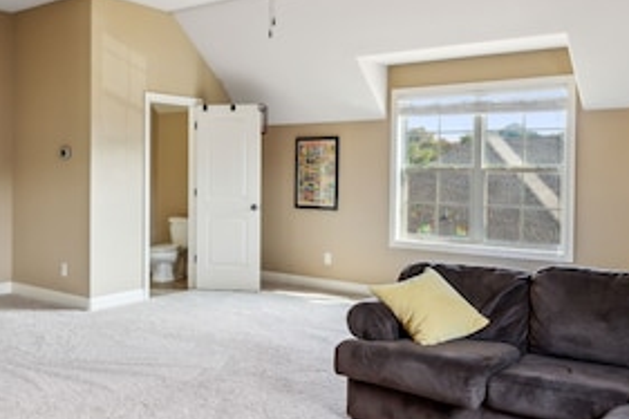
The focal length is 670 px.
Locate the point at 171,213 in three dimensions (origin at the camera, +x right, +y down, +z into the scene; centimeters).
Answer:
(-186, 5, 836)

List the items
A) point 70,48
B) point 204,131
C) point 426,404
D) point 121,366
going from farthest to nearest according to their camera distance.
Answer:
point 204,131, point 70,48, point 121,366, point 426,404

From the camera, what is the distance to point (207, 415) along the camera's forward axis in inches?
136

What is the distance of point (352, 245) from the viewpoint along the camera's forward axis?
7.13 m

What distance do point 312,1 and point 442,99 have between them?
5.39 ft

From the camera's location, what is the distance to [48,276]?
242 inches

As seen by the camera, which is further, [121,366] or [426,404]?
[121,366]

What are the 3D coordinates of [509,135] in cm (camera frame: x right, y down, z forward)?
(174, -69, 635)

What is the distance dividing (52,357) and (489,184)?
418 centimetres

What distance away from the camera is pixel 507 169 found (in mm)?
6380

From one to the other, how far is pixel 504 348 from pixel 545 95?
344 centimetres

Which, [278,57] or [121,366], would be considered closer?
[121,366]

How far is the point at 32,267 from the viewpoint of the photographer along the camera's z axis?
6.29m

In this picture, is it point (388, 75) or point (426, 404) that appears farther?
point (388, 75)

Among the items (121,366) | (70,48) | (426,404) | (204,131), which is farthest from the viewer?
(204,131)

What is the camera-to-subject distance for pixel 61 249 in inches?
237

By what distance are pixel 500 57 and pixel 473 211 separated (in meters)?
1.45

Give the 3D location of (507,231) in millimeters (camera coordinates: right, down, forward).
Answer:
(1737, 193, 6447)

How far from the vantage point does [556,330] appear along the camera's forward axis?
11.1ft

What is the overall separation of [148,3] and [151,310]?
290 centimetres

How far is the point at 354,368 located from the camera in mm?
3359

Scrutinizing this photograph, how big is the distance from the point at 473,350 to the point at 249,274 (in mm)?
4029

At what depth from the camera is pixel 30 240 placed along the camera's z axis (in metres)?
6.31
